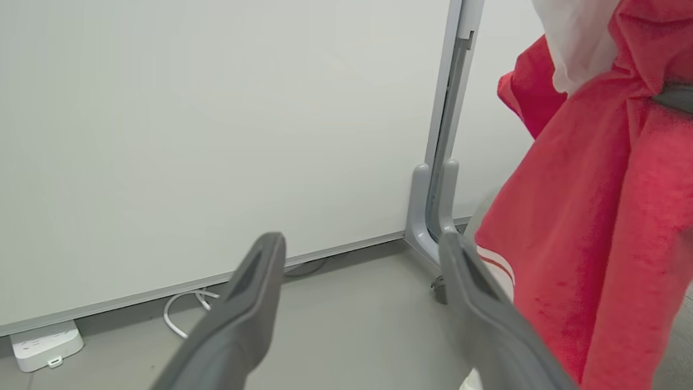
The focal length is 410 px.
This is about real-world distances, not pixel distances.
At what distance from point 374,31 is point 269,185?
31.6 cm

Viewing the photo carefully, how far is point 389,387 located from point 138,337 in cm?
45.0

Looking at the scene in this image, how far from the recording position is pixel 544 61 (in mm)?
238

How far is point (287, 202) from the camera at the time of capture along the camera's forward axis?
2.489 ft

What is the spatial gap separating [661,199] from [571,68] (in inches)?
3.38

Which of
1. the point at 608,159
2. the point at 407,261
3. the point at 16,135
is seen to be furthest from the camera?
the point at 407,261

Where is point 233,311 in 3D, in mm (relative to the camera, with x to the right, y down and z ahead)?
(-22, 23, 79)

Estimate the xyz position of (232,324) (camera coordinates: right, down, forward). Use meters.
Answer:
(-0.021, 0.024, 0.076)

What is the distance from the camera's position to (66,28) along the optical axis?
20.29 inches

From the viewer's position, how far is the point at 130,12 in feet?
1.762

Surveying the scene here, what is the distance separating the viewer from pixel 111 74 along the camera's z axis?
55.7 cm

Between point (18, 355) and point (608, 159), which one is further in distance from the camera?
point (18, 355)

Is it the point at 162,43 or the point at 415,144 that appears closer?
the point at 162,43

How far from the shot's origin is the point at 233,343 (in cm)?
7.4

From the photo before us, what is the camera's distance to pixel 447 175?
2.955ft

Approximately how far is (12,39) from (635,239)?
0.648 metres

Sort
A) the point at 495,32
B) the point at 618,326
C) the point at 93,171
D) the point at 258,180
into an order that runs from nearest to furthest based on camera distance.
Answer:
1. the point at 618,326
2. the point at 93,171
3. the point at 258,180
4. the point at 495,32

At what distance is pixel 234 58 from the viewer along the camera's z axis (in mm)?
613

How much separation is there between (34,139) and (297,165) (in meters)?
0.370

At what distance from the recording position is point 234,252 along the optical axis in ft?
2.485

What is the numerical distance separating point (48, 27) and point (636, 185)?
62.3 cm

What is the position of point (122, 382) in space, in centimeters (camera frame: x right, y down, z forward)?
(-35.2, 29.7, 64.0)

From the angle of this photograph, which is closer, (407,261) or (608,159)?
(608,159)
